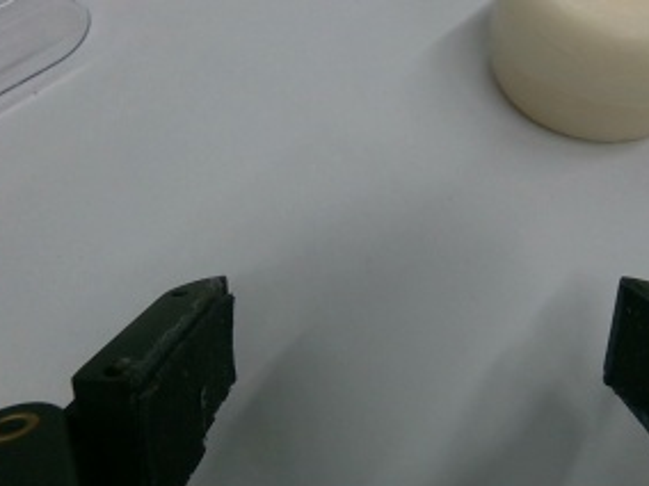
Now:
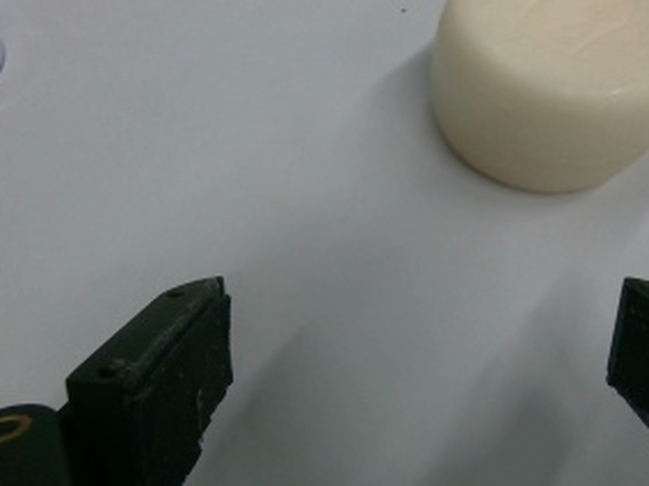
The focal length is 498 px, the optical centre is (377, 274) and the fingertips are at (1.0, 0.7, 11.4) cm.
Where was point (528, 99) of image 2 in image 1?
[590, 39]
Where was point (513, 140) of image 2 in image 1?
[572, 83]
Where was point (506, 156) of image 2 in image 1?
[563, 101]
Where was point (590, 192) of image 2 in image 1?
[643, 145]
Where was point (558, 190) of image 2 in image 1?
[613, 139]
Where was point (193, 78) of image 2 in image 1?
[262, 40]
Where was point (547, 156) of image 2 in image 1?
[605, 99]
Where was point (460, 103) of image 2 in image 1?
[522, 49]
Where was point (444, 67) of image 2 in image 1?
[505, 14]
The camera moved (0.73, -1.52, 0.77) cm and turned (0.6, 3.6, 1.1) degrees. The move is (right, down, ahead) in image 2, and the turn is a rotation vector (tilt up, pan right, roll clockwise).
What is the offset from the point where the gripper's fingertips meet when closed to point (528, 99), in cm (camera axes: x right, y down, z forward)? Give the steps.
Same point in image 1: (590, 39)
Lens distortion: small
Without the rotation = (590, 39) rotated by (-0.6, -3.6, -1.1) degrees = (549, 47)
Parallax in y = 47 − 99 = -52 px
Pixels from centre = 47 − 274 = -227 px
Depth = (focal length × move down − pixels from centre × move ahead) / parallax = (498 × (-1.52) − (-227) × 0.77) / (-52) = (-756.96 − (-174.79)) / (-52) = -582.17 / (-52) = 11.2 cm
Right of the camera = (x − centre x) × depth / focal length = (528 − 377) × 11.2 / 498 = 3.4 cm
Down from the camera = (y − centre y) × depth / focal length = (99 − 274) × 11.2 / 498 = -3.9 cm
Offset = (right, down, depth) − fingertips = (3.4, -3.9, 11.2) − (1.0, 0.7, 11.4) = (2.4, -4.6, -0.2) cm
Would the fingertips close on that exact spot? no
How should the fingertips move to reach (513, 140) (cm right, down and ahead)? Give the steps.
Same point in image 1: (572, 83)
Lens distortion: small
Without the rotation = (572, 83) rotated by (-0.6, -3.6, -1.1) degrees = (533, 90)
Parallax in y = 90 − 140 = -50 px
Pixels from centre = 90 − 274 = -184 px
Depth = (focal length × move down − pixels from centre × move ahead) / parallax = (498 × (-1.52) − (-184) × 0.77) / (-50) = (-756.96 − (-141.68)) / (-50) = -615.28 / (-50) = 12.3 cm
Right of the camera = (x − centre x) × depth / focal length = (513 − 377) × 12.3 / 498 = 3.4 cm
Down from the camera = (y − centre y) × depth / focal length = (140 − 274) × 12.3 / 498 = -3.3 cm
Offset = (right, down, depth) − fingertips = (3.4, -3.3, 12.3) − (1.0, 0.7, 11.4) = (2.4, -4.0, 0.9) cm
Would the fingertips close on that exact spot? no
